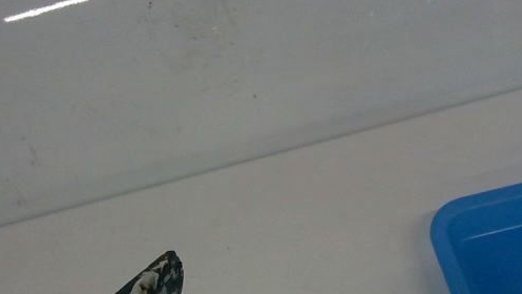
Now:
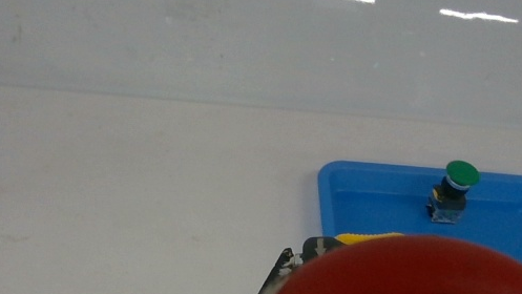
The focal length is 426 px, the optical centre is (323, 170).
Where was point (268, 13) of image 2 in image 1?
[292, 22]
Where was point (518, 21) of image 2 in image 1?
out of view
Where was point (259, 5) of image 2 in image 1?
[278, 17]
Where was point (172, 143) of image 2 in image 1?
[231, 232]
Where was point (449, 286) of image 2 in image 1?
out of view
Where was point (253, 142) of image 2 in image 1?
[328, 196]
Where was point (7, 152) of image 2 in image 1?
out of view
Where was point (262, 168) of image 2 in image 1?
[349, 234]
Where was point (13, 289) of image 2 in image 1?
out of view
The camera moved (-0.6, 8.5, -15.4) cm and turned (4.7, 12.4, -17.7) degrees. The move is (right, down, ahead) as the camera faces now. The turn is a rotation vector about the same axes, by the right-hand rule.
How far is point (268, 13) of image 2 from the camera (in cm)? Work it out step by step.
Match in image 1: (292, 22)
Lens distortion: small
Corrected for the turn = (292, 22) rotated by (-4.7, -12.4, 17.7) degrees = (242, 40)
Shift in y = 40 - 13 = 27 px
Pixels from centre = 40 - 170 = -130 px
Depth = (focal length * move down - pixels from centre * move ahead) / shift = (426 * 8.5 - (-130) * (-15.4)) / 27 = (3621 - 2002) / 27 = 1619 / 27 = 60.0 cm
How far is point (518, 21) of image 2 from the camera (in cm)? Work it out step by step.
Match in image 1: out of view, so can't triangulate
Estimated depth: about 65.5 cm
